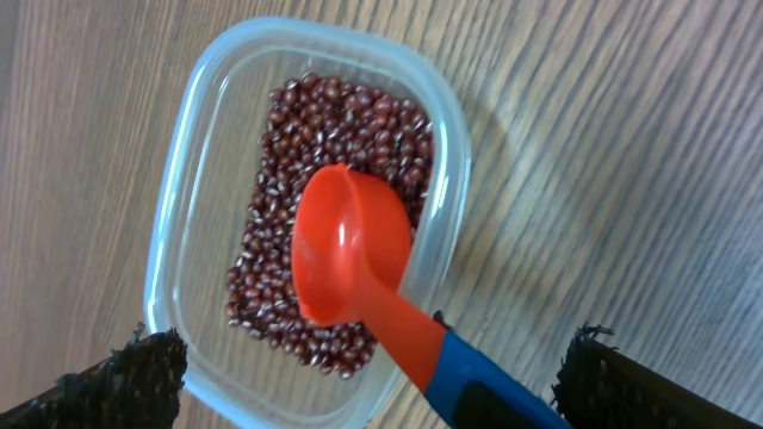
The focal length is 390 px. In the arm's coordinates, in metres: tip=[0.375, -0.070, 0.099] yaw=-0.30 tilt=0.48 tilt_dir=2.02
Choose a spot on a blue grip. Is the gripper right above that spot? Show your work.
Blue grip: pixel (465, 365)
Where the gripper would land: (398, 329)
Error right in the image ≈ 0.021 m
Error up in the image ≈ -0.003 m
Image right, in the arm's axes = (cos(yaw), sin(yaw)) = (cos(-0.30), sin(-0.30)) = (0.955, -0.296)
Image up, in the arm's axes = (-sin(yaw), cos(yaw)) = (0.296, 0.955)
Move = error right · image right + error up · image up = 0.021 · (0.955, -0.296) + (-0.003) · (0.296, 0.955) = (0.019, -0.009) m
Goal = tip + move = (0.375, -0.070) + (0.019, -0.009) = (0.394, -0.079) m
Distance to move = √(0.019² + (-0.009)²) = 0.021 m
Lined up (within 0.02 m)? 0.021 ≥ 0.02, so no
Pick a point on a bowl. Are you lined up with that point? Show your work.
Bowl: pixel (188, 256)
Where the gripper would land: (398, 329)
Error right in the image ≈ -0.109 m
Error up in the image ≈ 0.008 m
Image right, in the arm's axes = (cos(yaw), sin(yaw)) = (cos(-0.30), sin(-0.30)) = (0.955, -0.296)
Image up, in the arm's axes = (-sin(yaw), cos(yaw)) = (0.296, 0.955)
Move = error right · image right + error up · image up = -0.109 · (0.955, -0.296) + 0.008 · (0.296, 0.955) = (-0.102, 0.040) m
Goal = tip + move = (0.375, -0.070) + (-0.102, 0.040) = (0.273, -0.030) m
Distance to move = √((-0.102)² + 0.040²) = 0.110 m
Lined up (within 0.02 m)? 0.110 ≥ 0.02, so no
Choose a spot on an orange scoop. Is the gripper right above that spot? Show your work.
Orange scoop: pixel (366, 242)
Where the gripper would land: (398, 329)
Error right in the image ≈ -0.020 m
Error up in the image ≈ 0.021 m
Image right, in the arm's axes = (cos(yaw), sin(yaw)) = (cos(-0.30), sin(-0.30)) = (0.955, -0.296)
Image up, in the arm's axes = (-sin(yaw), cos(yaw)) = (0.296, 0.955)
Move = error right · image right + error up · image up = -0.020 · (0.955, -0.296) + 0.021 · (0.296, 0.955) = (-0.013, 0.026) m
Goal = tip + move = (0.375, -0.070) + (-0.013, 0.026) = (0.362, -0.044) m
Distance to move = √((-0.013)² + 0.026²) = 0.029 m
Lined up (within 0.02 m)? 0.029 ≥ 0.02, so no
